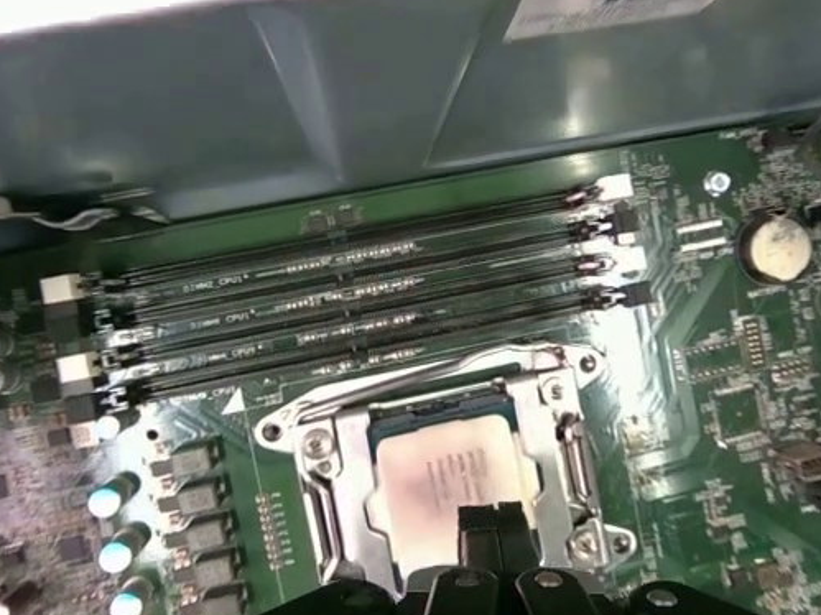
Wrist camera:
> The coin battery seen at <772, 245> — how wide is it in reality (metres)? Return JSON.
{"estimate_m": 0.023}
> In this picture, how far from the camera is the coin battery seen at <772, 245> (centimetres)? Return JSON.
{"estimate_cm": 19.9}
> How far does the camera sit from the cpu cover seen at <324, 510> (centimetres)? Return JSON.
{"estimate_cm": 18.2}
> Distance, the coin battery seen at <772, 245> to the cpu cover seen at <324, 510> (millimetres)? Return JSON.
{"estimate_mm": 154}
